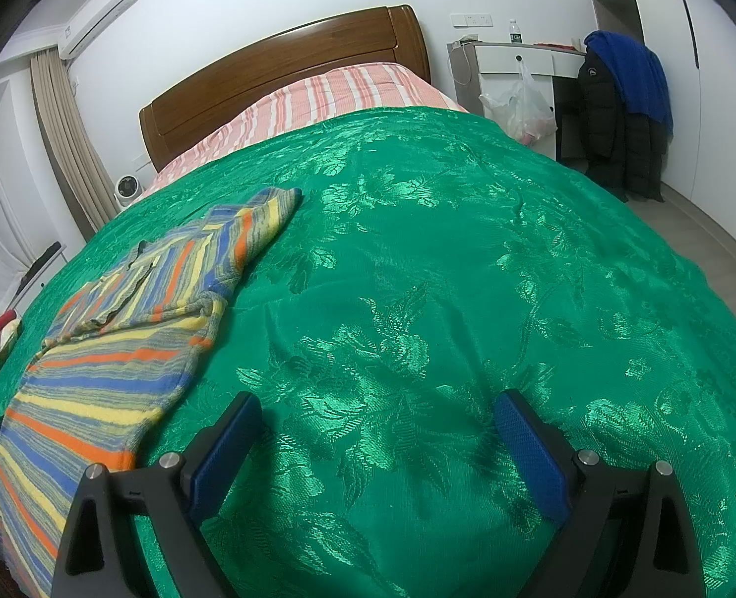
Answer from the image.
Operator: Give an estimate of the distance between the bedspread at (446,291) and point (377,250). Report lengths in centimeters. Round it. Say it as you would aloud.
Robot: six centimetres
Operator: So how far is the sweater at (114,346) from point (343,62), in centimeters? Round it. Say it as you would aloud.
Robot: one hundred seventy centimetres
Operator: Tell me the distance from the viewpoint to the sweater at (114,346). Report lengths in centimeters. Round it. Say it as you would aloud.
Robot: eighteen centimetres
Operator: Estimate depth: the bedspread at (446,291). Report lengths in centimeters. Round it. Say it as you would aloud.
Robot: fifteen centimetres
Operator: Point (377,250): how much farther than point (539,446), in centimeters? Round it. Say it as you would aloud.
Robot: twelve centimetres
